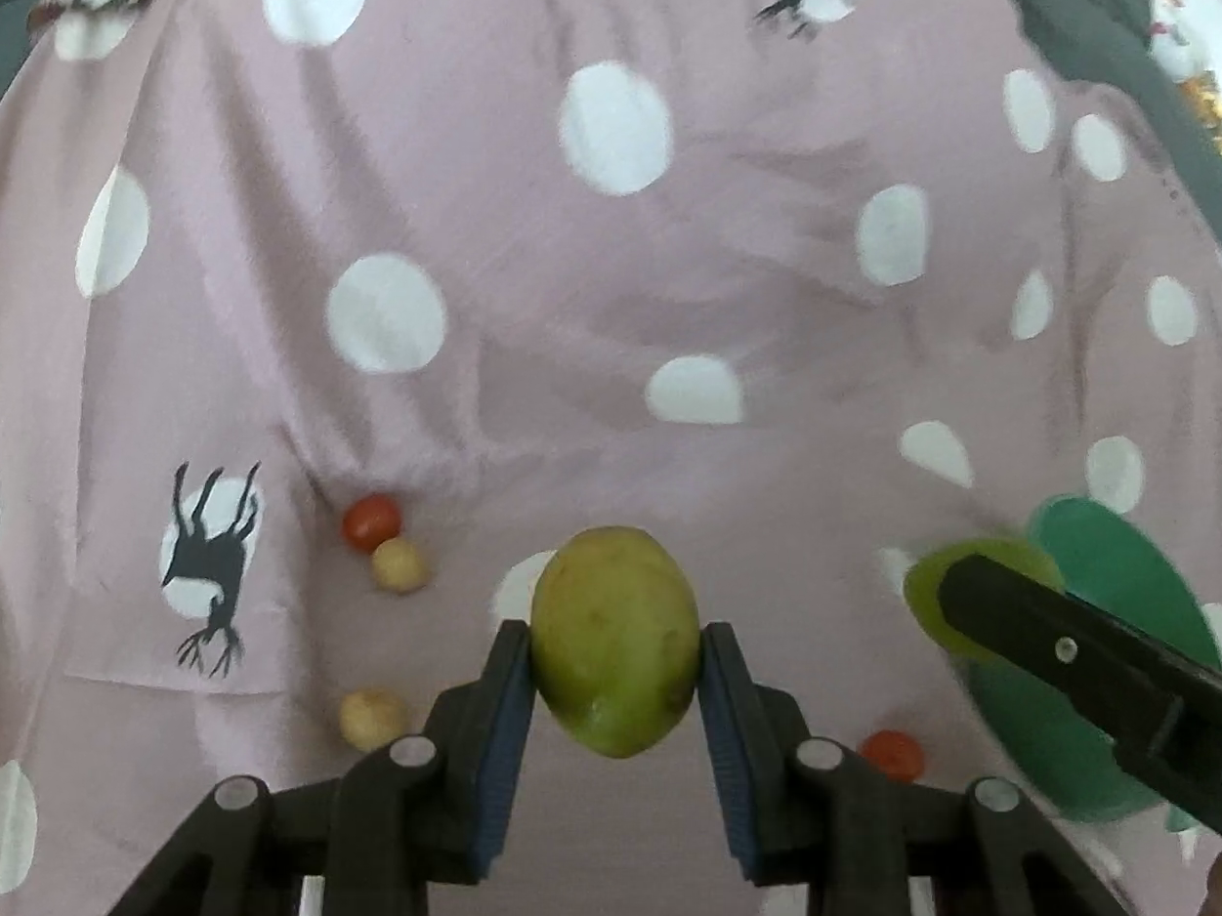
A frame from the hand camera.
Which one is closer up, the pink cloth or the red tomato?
The red tomato
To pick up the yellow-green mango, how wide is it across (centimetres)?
3.2 cm
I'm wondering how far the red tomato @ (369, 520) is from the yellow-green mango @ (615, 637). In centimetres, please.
19.6 cm
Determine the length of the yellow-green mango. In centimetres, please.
4.6 cm
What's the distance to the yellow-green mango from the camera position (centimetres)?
10.3 cm
